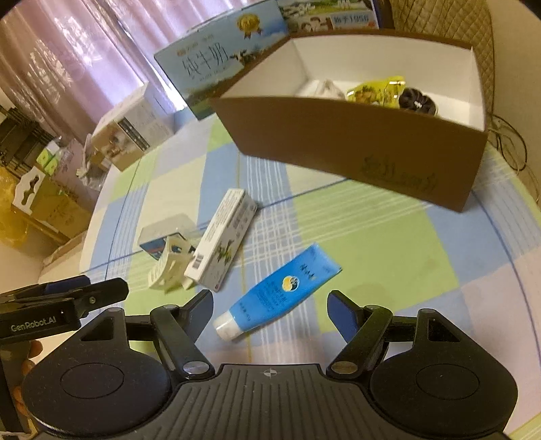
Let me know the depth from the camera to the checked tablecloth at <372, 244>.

25.6 cm.

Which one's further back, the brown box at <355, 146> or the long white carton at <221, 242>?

The long white carton.

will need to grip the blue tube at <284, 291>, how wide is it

4.5 cm.

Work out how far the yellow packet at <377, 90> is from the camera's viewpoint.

34.8 cm.

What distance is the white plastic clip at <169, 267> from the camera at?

28.5 cm.

